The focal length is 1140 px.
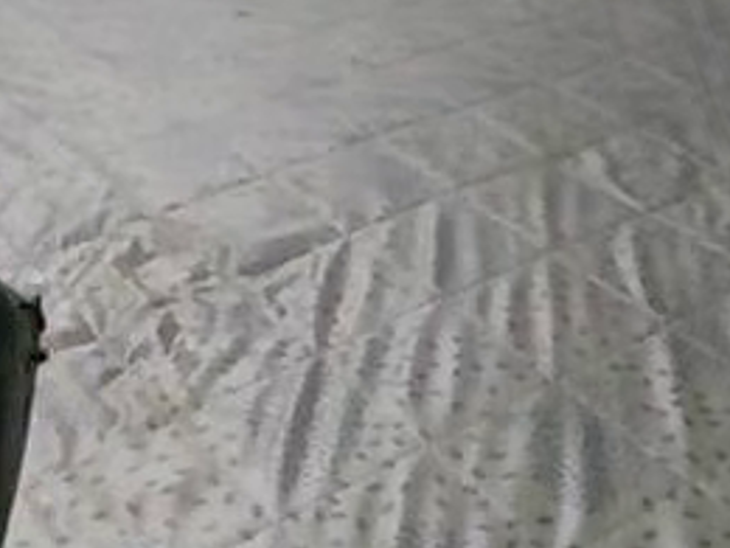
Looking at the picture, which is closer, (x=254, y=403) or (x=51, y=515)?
(x=51, y=515)

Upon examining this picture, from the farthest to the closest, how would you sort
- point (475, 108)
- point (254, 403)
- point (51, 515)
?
point (475, 108) → point (254, 403) → point (51, 515)

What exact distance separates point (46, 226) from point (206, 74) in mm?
245

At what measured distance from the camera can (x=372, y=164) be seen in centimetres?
86.6

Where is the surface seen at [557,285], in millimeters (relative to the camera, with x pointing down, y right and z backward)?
(8, 124, -748)

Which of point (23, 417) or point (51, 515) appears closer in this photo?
point (23, 417)

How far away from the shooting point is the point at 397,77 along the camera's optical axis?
3.211ft

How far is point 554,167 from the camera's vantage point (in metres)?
0.87

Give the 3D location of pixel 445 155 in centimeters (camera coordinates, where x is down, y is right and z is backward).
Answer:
(-8.9, 6.0, -87.6)

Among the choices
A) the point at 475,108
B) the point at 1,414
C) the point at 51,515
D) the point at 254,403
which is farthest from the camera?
the point at 475,108

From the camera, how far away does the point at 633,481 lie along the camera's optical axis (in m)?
0.61

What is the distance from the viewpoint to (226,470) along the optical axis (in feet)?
2.00

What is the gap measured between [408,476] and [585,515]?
93 mm

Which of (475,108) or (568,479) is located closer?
(568,479)

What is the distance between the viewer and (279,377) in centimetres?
67.0

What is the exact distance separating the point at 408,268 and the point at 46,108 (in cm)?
35.9

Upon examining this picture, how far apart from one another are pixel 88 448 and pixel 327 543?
0.479 ft

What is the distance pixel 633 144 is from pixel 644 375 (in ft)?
0.90

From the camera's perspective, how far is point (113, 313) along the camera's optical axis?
716 mm

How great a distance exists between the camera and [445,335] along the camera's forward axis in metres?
0.70

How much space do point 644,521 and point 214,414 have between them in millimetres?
238

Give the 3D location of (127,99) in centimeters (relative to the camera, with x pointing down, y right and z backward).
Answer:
(-14.3, -19.6, -93.8)

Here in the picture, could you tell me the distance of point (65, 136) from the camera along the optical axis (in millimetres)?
890
